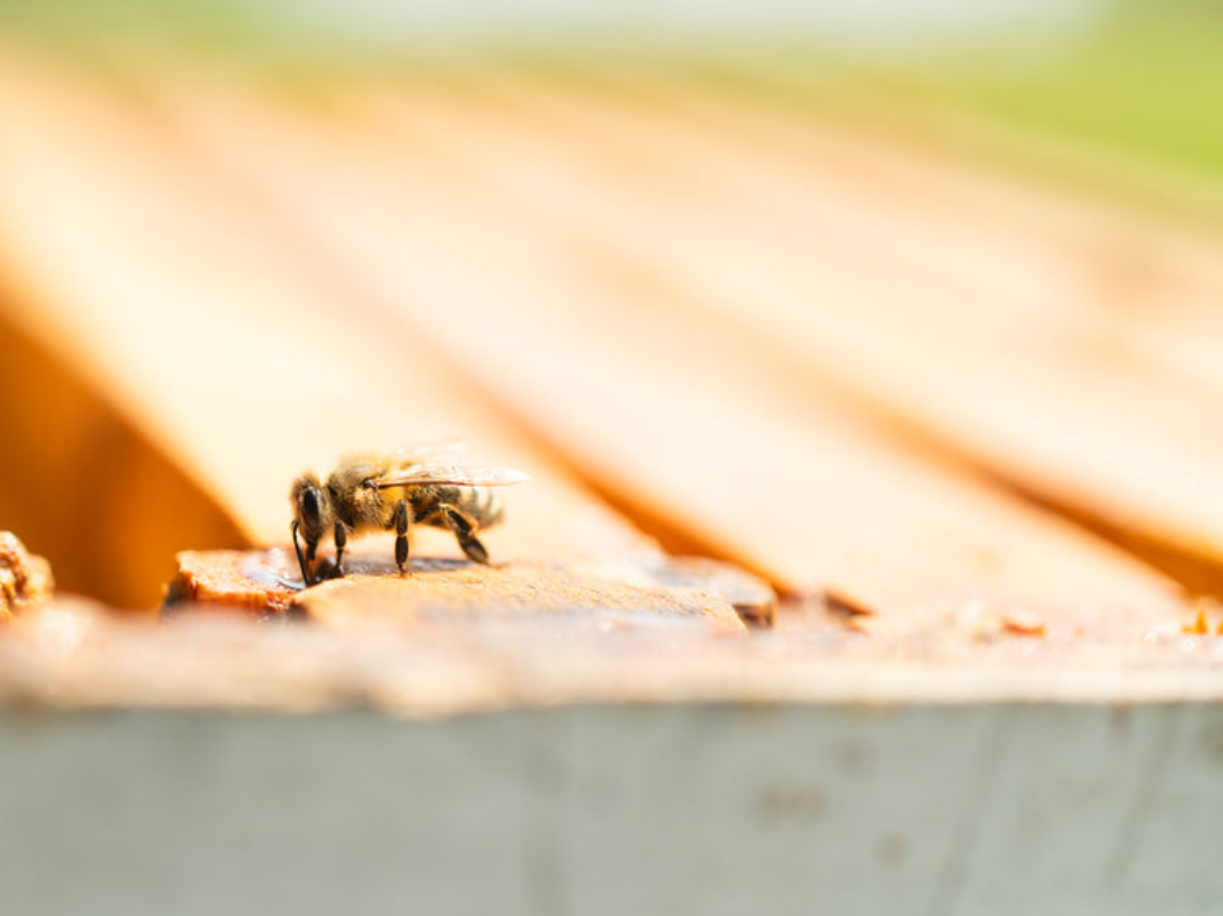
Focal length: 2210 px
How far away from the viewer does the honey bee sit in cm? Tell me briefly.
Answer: Estimated at 12.0 centimetres.
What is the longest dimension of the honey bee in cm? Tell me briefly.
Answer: My estimate is 1.3 centimetres.
